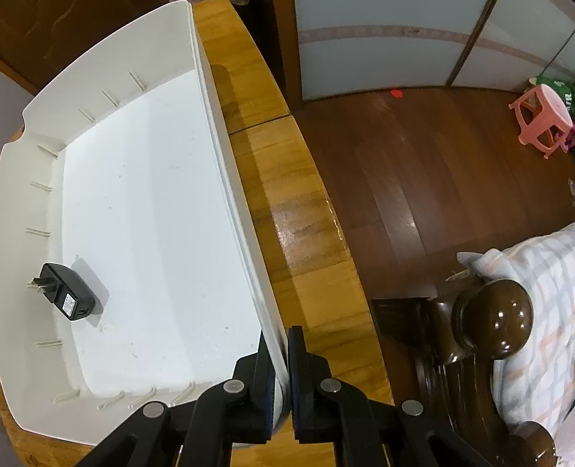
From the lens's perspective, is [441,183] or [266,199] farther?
[441,183]

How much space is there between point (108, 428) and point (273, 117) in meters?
0.270

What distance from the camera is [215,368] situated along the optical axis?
0.156 meters

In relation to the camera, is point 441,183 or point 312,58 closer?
point 312,58

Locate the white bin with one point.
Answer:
(218, 145)

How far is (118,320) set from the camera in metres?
0.172

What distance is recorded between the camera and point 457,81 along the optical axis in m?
0.914

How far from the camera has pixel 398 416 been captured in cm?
5.8

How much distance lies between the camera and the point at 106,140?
8.59 inches

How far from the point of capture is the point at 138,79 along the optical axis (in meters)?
0.205

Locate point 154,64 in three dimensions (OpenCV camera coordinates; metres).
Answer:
(-0.128, -0.173, 0.197)

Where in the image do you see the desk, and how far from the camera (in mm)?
(304,238), 175 mm

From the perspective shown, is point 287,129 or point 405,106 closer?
point 287,129

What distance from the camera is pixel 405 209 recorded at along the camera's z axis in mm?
851

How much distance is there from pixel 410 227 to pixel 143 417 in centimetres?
91.0

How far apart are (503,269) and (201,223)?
405 mm

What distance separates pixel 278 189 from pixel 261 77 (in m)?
0.123

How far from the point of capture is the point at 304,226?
0.581ft

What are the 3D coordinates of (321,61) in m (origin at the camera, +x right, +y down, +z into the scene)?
(0.118, -0.610, 0.773)
